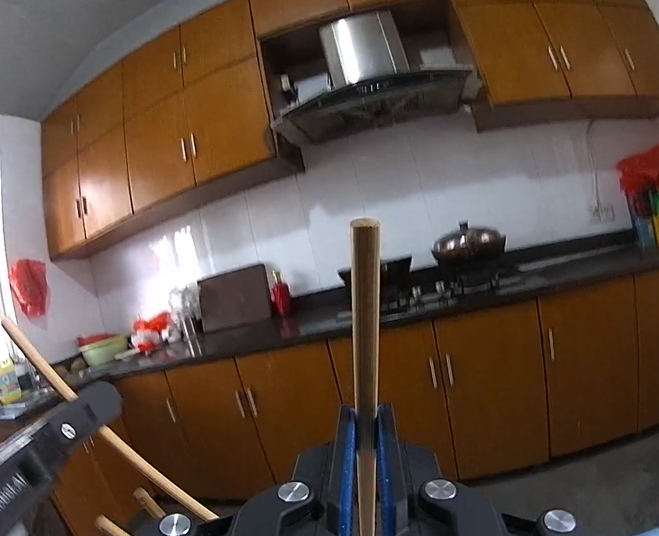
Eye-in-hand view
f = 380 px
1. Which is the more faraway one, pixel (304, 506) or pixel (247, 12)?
pixel (247, 12)
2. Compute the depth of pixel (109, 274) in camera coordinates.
2.3 meters
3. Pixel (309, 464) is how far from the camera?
0.1 meters
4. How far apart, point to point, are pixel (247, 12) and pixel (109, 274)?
1.8 meters
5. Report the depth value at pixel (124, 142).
1.8 meters
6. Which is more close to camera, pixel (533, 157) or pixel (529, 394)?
pixel (529, 394)
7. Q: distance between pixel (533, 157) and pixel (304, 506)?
2.0 meters
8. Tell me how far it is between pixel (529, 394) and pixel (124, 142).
2.2 meters
